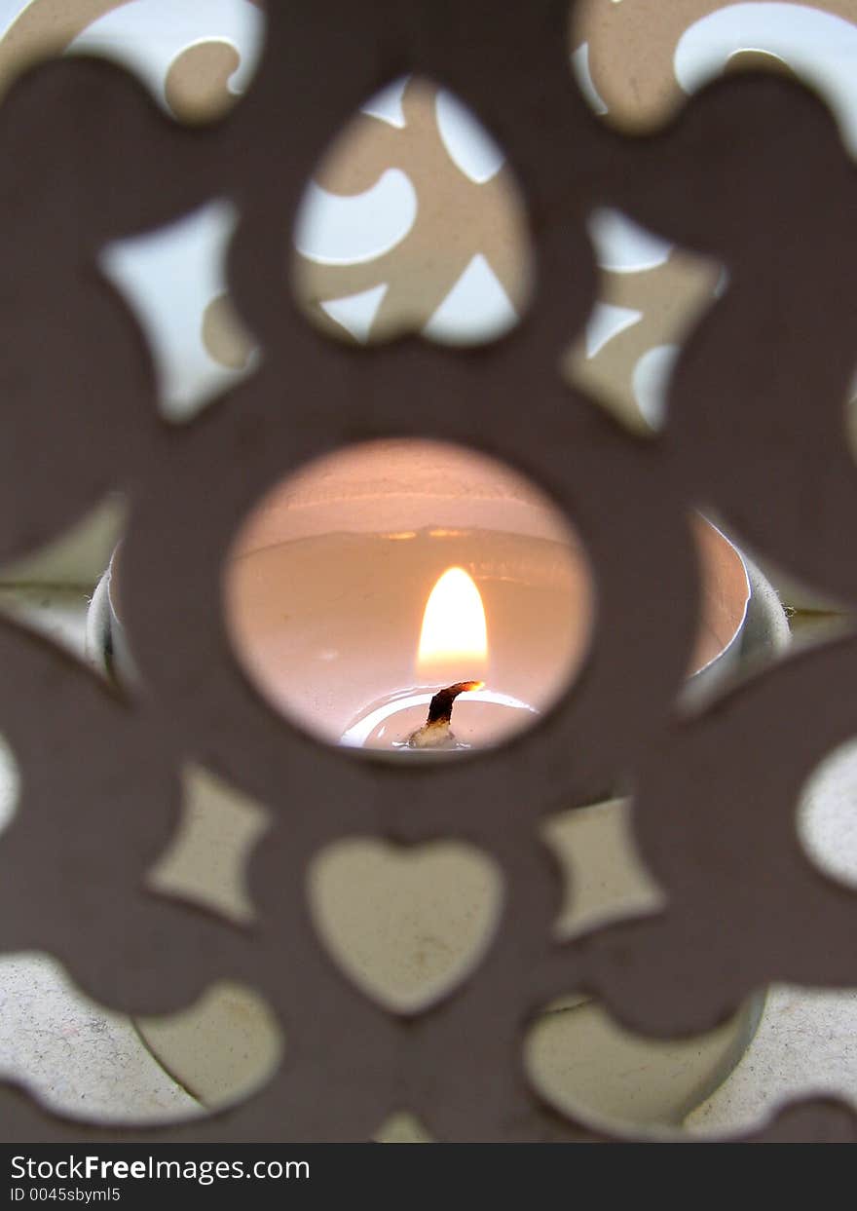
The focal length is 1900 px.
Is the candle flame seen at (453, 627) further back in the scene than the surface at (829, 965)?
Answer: yep
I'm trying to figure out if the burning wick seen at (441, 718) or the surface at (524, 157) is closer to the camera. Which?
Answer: the surface at (524, 157)
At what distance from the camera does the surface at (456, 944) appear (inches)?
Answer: 7.4 in
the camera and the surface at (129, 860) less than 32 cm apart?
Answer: yep
